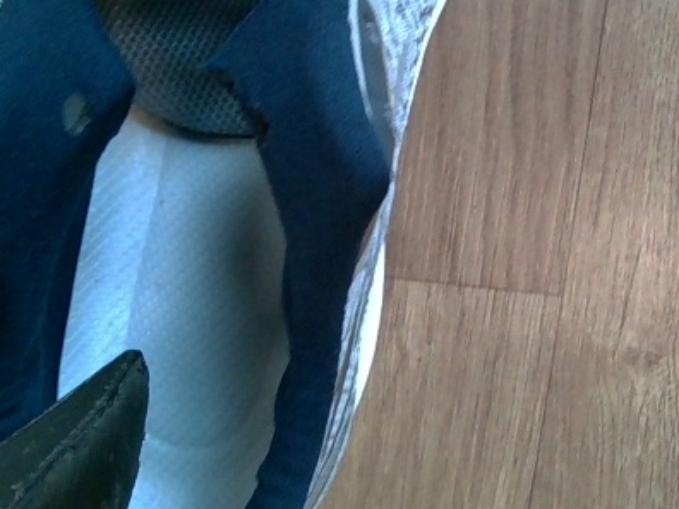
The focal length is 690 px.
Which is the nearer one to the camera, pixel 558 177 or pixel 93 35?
pixel 93 35

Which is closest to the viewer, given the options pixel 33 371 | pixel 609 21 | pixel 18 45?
pixel 18 45

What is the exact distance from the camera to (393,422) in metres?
0.206

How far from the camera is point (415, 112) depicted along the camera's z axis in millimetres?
188

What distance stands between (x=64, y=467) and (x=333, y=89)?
0.176 feet

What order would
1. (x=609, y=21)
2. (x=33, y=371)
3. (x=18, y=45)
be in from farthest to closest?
(x=609, y=21) → (x=33, y=371) → (x=18, y=45)

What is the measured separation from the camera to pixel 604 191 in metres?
0.192

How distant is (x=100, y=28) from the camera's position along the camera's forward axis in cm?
8.9

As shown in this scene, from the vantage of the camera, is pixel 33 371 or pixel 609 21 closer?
pixel 33 371

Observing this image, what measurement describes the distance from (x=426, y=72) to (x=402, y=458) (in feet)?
0.375

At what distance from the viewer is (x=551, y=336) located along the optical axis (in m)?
0.200

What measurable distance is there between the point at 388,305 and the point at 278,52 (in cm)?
12.0

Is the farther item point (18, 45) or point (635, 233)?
point (635, 233)

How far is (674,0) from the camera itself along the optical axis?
182mm

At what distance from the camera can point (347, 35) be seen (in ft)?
0.284

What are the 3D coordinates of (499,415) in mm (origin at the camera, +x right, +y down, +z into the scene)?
(48, 49, 206)

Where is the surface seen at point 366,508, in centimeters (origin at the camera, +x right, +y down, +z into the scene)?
(0.8, 7.8, 21.2)

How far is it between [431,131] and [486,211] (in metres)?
0.028

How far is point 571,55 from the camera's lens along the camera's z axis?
0.608 ft

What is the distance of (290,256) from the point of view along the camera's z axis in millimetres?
95

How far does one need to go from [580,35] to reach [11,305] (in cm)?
15.8

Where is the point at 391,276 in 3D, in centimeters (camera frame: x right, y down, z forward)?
(1.5, 0.6, 19.7)

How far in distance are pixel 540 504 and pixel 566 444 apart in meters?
0.021
